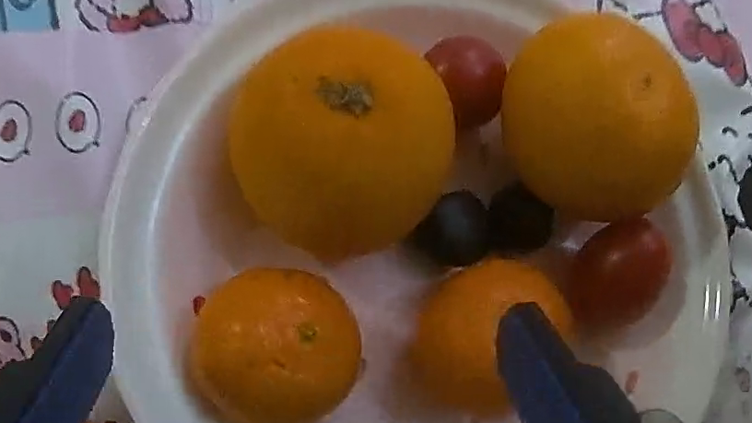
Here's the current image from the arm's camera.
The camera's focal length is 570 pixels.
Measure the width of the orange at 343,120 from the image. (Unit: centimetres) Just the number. 5.9
